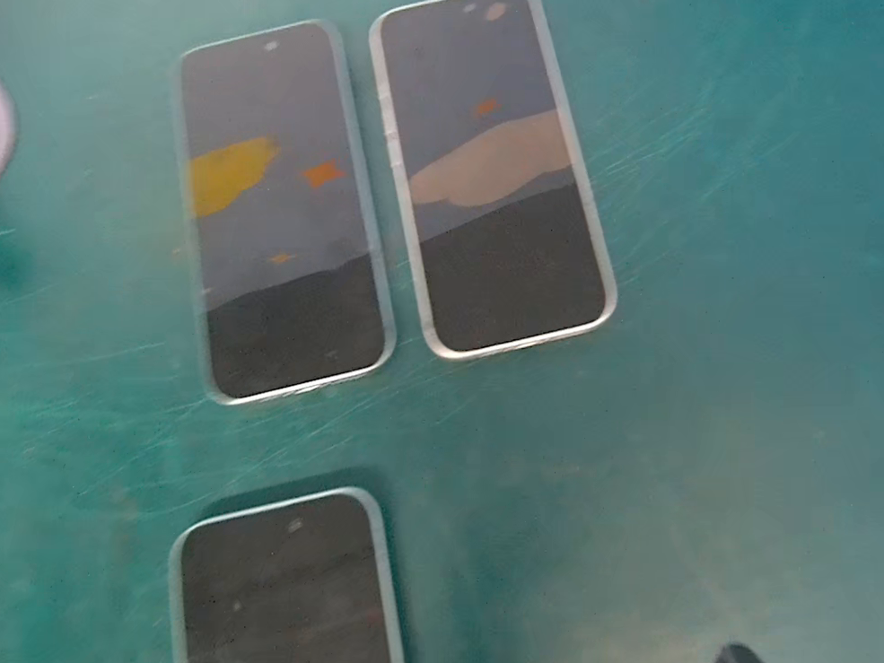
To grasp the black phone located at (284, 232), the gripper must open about 7.3 centimetres.
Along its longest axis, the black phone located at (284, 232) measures 15.2 centimetres.
